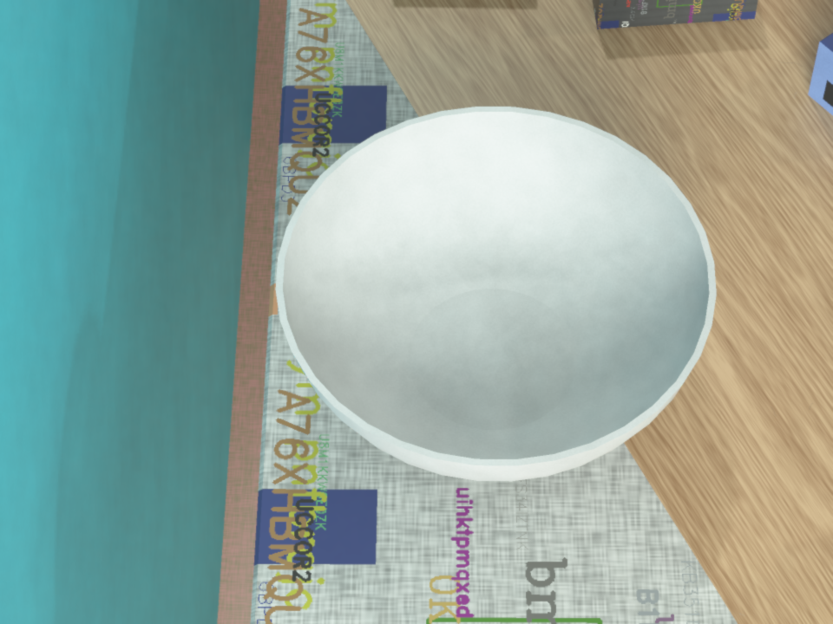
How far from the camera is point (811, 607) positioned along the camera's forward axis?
903 millimetres

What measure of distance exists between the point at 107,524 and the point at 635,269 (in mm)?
305

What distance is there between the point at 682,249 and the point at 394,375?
0.139m

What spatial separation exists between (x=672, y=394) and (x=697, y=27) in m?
0.271

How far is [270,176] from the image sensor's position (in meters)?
1.842

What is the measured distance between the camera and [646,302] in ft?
3.153

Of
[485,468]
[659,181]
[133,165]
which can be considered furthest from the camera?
[133,165]

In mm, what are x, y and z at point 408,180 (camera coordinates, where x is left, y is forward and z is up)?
(4, 980, 60)

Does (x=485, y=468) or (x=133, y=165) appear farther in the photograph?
(x=133, y=165)

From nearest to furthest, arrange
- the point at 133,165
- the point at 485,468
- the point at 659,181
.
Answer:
the point at 485,468 → the point at 659,181 → the point at 133,165

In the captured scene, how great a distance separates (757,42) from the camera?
42.47 inches

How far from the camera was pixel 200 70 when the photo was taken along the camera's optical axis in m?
1.488

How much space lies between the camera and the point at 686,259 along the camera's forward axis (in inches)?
37.04

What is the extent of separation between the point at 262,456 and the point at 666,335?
0.185 meters

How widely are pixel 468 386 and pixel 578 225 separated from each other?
0.300 ft

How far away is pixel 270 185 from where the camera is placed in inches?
72.28

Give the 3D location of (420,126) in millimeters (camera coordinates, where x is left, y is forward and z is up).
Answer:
(-2, 966, 83)

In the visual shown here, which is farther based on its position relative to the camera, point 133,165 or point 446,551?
point 133,165

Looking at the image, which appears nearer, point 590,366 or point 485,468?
point 485,468

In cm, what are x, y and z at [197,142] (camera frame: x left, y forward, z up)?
(14.9, 146.9, 11.5)

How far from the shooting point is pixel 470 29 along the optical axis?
1085mm

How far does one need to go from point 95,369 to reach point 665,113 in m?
0.304

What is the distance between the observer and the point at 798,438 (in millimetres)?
949
